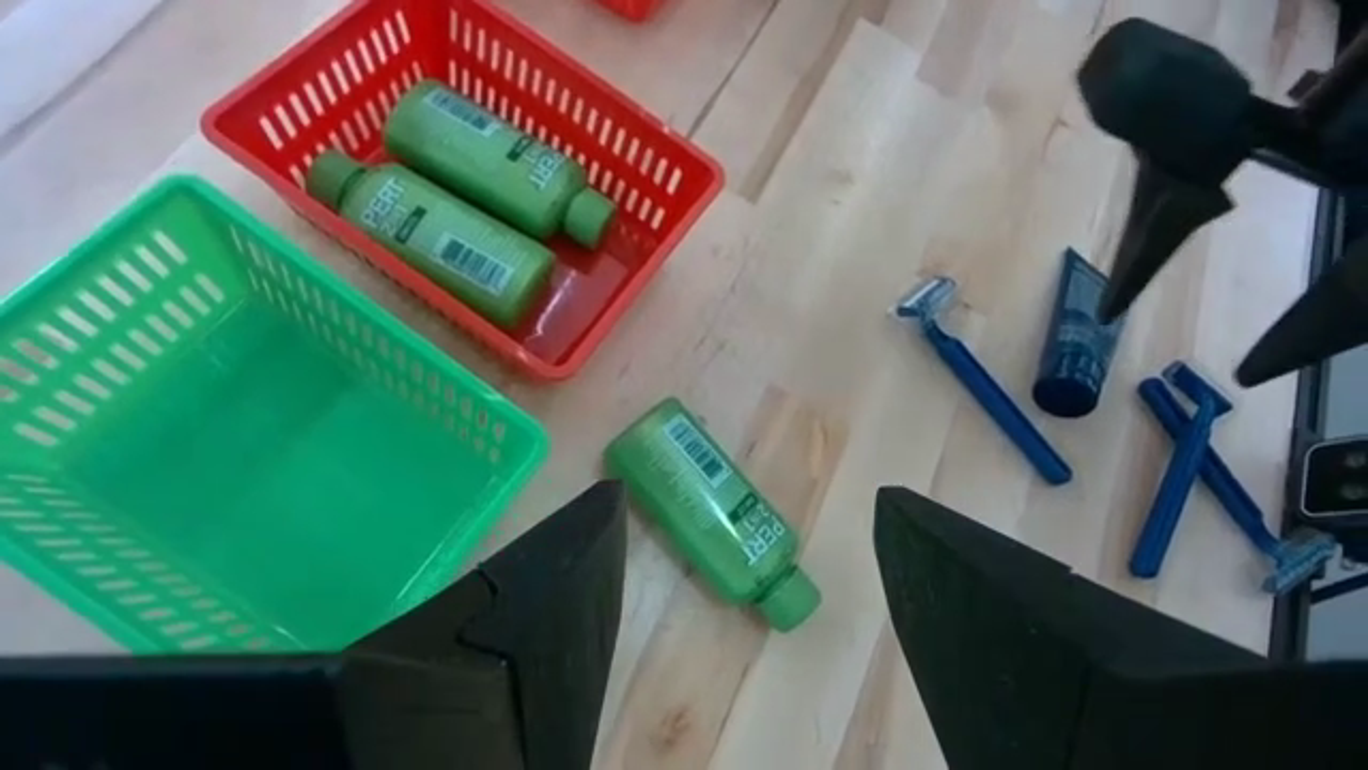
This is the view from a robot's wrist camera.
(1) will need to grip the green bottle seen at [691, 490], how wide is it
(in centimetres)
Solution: About 4cm, judging by the image.
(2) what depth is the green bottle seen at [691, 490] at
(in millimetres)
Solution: The depth is 258mm.
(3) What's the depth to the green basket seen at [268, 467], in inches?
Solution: I'd estimate 10in.
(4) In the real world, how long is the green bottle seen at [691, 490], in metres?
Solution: It's 0.10m long.
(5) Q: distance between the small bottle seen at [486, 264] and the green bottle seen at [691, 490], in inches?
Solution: ~5in
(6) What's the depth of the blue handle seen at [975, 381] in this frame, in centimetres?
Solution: 33cm.
